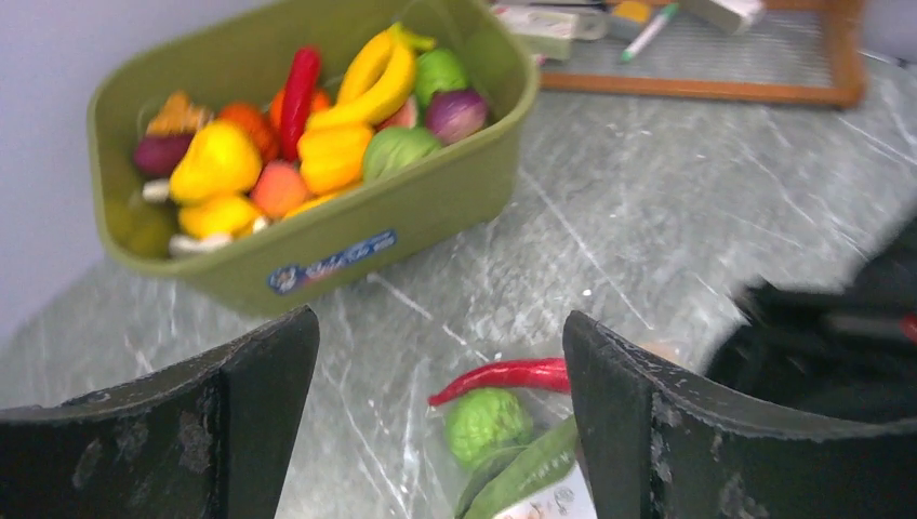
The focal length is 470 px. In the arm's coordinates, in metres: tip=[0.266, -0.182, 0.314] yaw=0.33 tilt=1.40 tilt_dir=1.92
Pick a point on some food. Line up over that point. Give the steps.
Food: pixel (488, 418)
Going straight down, the gripper lands at: (488, 437)
Error right in the picture ≈ 0.001 m
Error up in the picture ≈ 0.012 m
Picture right, in the arm's axes = (cos(yaw), sin(yaw)) = (cos(0.33), sin(0.33)) = (0.946, 0.324)
Picture up, in the arm's axes = (-sin(yaw), cos(yaw)) = (-0.324, 0.946)
Move = error right * picture right + error up * picture up = 0.001 * (0.946, 0.324) + 0.012 * (-0.324, 0.946) = (-0.003, 0.012) m
Target = tip + move = (0.266, -0.182) + (-0.003, 0.012) = (0.263, -0.170) m
Length of the move = sqrt((-0.003)^2 + 0.012^2) = 0.012 m
Already lined up (within 0.02 m)? 0.012 < 0.02, so yes
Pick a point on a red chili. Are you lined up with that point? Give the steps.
Red chili: pixel (307, 60)
Going straight down, the gripper lands at: (488, 437)
Error right in the picture ≈ -0.179 m
Error up in the picture ≈ 0.369 m
Picture right, in the arm's axes = (cos(yaw), sin(yaw)) = (cos(0.33), sin(0.33)) = (0.946, 0.324)
Picture up, in the arm's axes = (-sin(yaw), cos(yaw)) = (-0.324, 0.946)
Move = error right * picture right + error up * picture up = -0.179 * (0.946, 0.324) + 0.369 * (-0.324, 0.946) = (-0.289, 0.291) m
Target = tip + move = (0.266, -0.182) + (-0.289, 0.291) = (-0.023, 0.109) m
Length of the move = sqrt((-0.289)^2 + 0.291^2) = 0.410 m
Lined up (within 0.02 m)? 0.410 >= 0.02, so no
